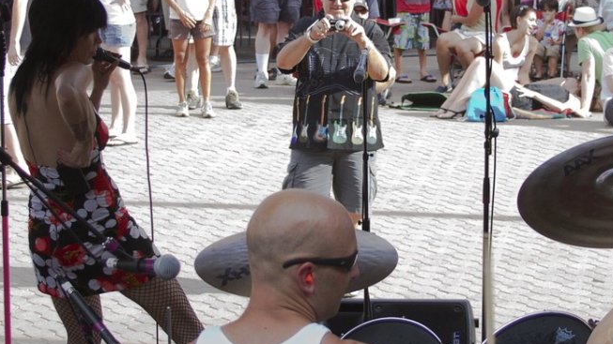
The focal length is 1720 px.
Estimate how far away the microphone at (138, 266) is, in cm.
610.5
